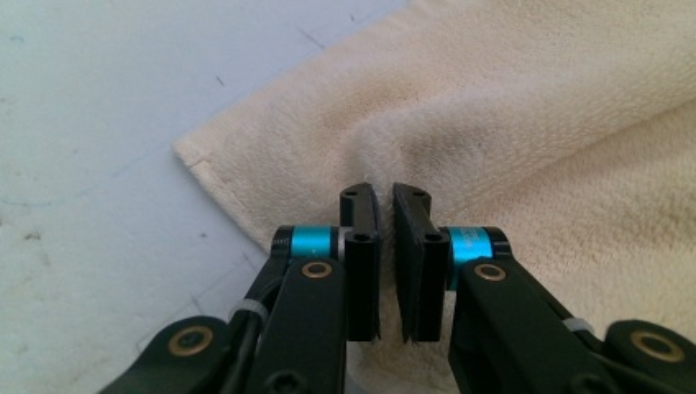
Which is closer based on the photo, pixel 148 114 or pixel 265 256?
pixel 265 256

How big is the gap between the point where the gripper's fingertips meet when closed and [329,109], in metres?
0.04

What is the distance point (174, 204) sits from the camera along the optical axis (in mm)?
122

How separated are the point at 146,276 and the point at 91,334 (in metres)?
0.02

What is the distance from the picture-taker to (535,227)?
99 mm

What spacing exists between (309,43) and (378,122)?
0.06 meters

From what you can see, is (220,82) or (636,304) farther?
(220,82)

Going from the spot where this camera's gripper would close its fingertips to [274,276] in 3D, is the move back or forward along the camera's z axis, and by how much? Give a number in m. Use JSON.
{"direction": "back", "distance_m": 0.038}

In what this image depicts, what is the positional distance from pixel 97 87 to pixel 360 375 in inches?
5.85

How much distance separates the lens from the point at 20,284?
11.1cm

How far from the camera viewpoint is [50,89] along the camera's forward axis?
14.4 cm

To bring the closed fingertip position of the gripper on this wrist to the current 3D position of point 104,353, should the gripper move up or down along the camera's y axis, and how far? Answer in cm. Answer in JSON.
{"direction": "down", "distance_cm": 3.8}

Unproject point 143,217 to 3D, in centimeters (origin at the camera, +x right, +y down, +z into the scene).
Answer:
(-6.9, 0.7, 12.0)

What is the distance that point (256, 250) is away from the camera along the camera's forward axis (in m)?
0.11

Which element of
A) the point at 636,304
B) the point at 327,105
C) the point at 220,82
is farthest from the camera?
the point at 220,82

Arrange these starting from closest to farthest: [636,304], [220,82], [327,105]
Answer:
1. [636,304]
2. [327,105]
3. [220,82]

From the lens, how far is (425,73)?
0.447 ft

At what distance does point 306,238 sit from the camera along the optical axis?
0.271ft

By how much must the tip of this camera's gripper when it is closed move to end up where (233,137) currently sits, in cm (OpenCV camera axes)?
(-5.2, -3.0, 1.9)

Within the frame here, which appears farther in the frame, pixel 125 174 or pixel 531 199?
pixel 125 174

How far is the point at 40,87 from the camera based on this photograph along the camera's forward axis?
144mm

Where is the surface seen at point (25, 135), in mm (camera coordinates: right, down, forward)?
(-123, -23, 134)

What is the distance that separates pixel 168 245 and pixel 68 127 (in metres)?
0.07

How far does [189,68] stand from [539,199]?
0.14 m

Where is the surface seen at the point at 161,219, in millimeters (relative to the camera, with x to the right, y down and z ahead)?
(-63, 7, 120)

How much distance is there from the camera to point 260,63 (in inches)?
5.85

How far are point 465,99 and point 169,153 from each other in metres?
0.11
